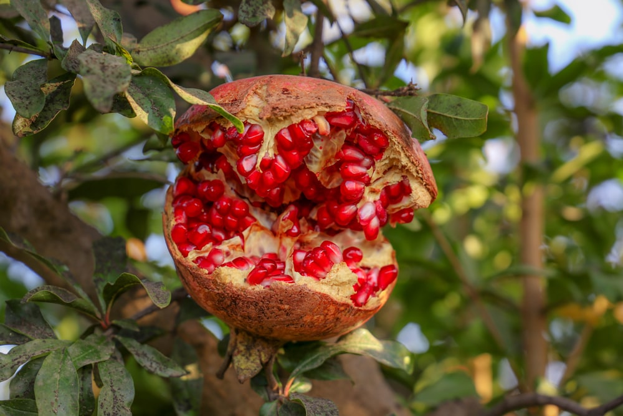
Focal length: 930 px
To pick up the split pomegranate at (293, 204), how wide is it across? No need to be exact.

I'd put it at 10 cm.

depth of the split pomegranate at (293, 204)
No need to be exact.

The split pomegranate at (293, 204) sits about 38 cm away.

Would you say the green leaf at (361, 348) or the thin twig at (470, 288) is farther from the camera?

The thin twig.

